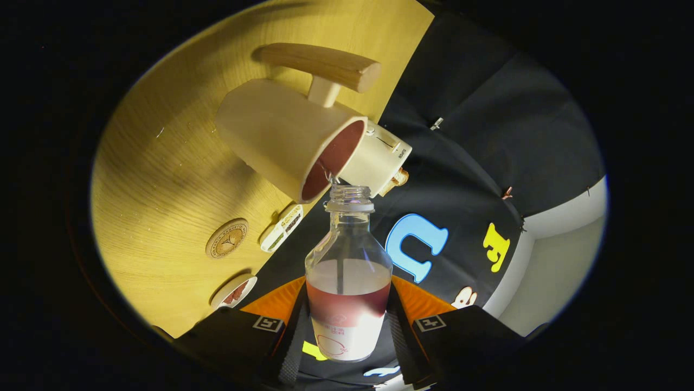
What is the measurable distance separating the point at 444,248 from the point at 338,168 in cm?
84.7

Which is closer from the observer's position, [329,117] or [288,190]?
[329,117]

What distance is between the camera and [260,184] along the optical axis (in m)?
0.233

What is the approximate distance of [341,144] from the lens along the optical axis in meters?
0.142

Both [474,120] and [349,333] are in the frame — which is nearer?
[349,333]

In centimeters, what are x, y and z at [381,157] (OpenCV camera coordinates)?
(7.0, -11.9, 39.5)

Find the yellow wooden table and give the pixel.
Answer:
(162, 180)

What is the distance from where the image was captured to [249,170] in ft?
0.633

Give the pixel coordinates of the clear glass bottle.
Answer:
(347, 283)

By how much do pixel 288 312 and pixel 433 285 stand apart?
2.840 feet

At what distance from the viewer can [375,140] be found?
39.7 centimetres

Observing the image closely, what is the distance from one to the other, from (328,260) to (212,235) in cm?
18.3

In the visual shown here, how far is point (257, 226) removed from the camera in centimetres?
29.1

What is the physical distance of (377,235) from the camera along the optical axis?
739 mm

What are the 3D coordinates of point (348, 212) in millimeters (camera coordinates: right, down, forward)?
(-2, 7, 110)

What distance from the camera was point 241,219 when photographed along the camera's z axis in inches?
8.90

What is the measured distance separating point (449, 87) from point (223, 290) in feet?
4.029

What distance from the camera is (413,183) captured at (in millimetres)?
855

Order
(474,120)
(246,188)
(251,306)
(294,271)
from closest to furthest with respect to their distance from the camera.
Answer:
1. (251,306)
2. (246,188)
3. (294,271)
4. (474,120)
